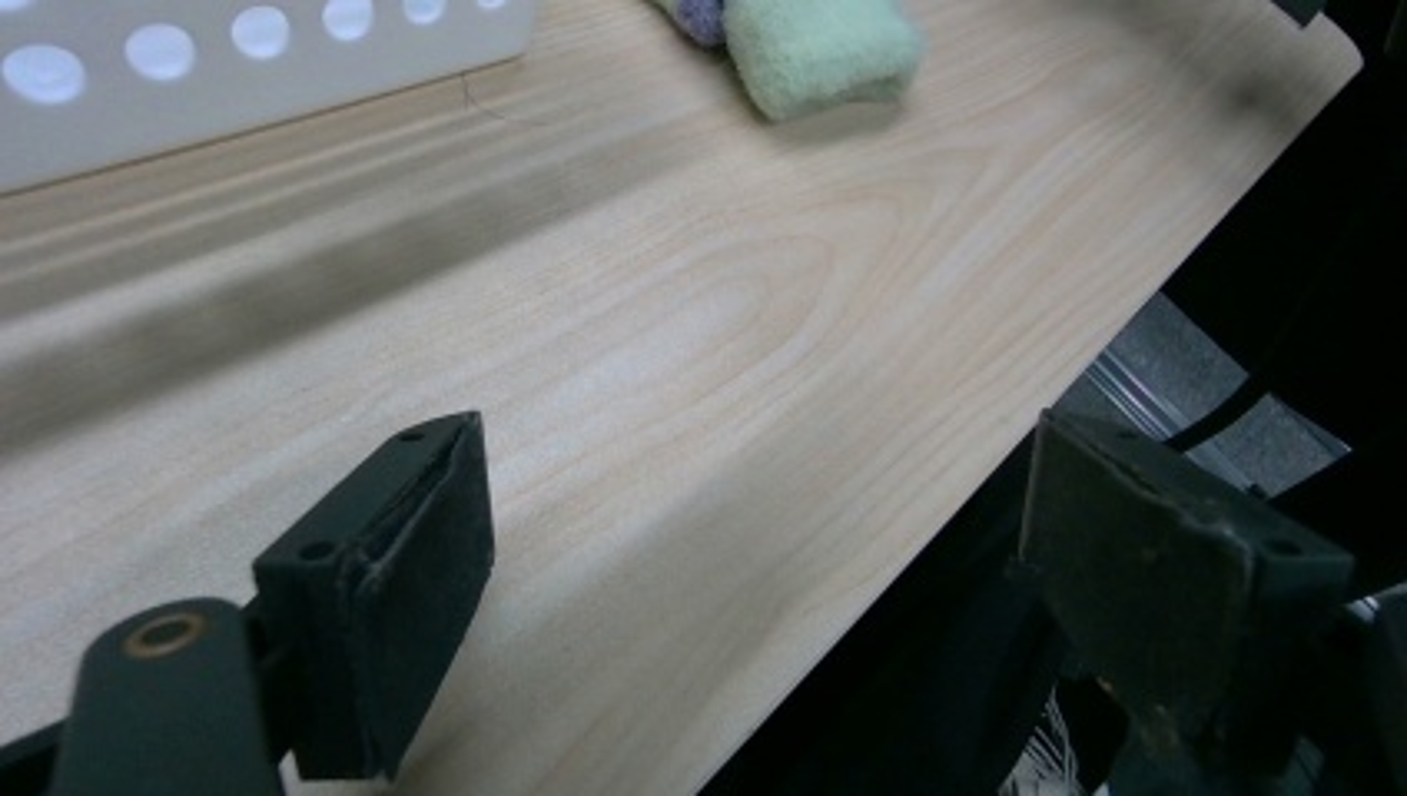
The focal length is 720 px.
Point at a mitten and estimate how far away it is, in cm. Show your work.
Pixel: (821, 51)
Edges: (735, 61), (917, 61)
Size in pixels = 917 - 735 = 182 px
Actual size ~ 4.8 cm
Depth = focal length * actual size / size in pixels = 720 * 4.8 / 182 = 19.0 cm
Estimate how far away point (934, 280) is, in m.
0.178
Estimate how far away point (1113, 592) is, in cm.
7.7
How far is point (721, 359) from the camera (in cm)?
14.5
